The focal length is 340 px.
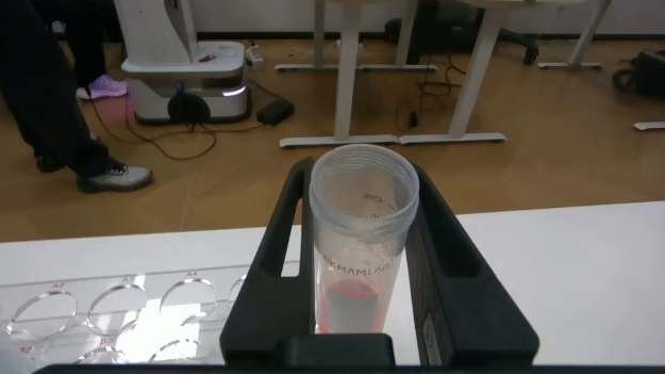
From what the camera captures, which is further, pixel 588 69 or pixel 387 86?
pixel 588 69

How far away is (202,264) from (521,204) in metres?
1.483

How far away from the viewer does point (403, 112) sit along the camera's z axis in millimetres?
2014

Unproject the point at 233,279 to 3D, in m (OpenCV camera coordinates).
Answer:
(-0.079, 0.074, 0.274)

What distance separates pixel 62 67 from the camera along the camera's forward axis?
114.2 centimetres

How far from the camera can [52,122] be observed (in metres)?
1.172

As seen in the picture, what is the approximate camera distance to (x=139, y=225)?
4.069 feet

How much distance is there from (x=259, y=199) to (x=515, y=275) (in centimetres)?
117.0

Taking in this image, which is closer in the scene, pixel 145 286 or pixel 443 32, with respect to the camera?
pixel 145 286

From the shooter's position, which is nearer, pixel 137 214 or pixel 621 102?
pixel 137 214

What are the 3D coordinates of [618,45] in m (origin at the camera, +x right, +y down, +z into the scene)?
(2.743, -1.357, 3.296)

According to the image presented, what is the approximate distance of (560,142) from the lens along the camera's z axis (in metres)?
1.867

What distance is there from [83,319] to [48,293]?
1.75 inches

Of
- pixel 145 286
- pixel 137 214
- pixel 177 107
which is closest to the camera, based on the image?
pixel 145 286

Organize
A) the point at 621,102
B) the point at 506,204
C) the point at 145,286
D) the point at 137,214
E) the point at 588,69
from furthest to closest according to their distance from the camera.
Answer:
the point at 588,69 > the point at 621,102 > the point at 506,204 > the point at 137,214 > the point at 145,286

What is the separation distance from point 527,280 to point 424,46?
112.17 inches

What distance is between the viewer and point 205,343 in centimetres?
22.4

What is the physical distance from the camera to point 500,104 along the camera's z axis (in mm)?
2157

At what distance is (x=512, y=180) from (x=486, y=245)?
1.432m

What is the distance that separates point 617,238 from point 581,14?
12.881 feet

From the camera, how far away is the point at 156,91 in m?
1.660

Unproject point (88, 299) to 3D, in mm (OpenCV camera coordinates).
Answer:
(-180, 83, 250)

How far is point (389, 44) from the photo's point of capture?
9.749 ft
